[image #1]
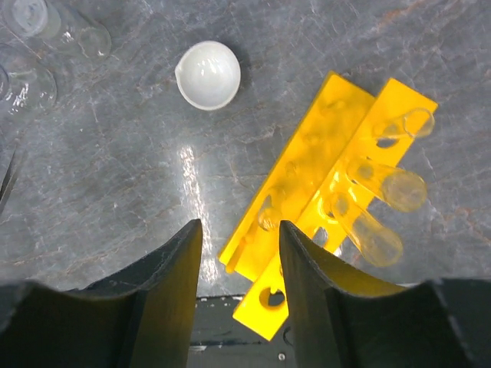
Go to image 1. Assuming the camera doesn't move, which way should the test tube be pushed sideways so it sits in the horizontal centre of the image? Left
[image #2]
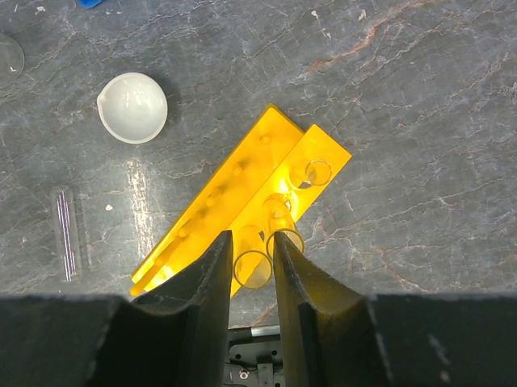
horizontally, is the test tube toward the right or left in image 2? Left
